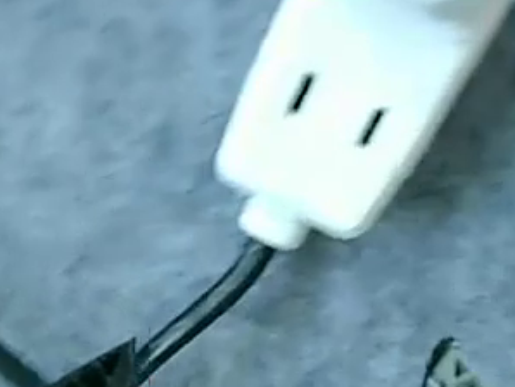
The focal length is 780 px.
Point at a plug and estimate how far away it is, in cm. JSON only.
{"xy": [374, 44], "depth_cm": 11.7}
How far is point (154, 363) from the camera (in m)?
0.158
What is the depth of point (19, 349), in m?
0.171
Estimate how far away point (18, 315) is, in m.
0.169
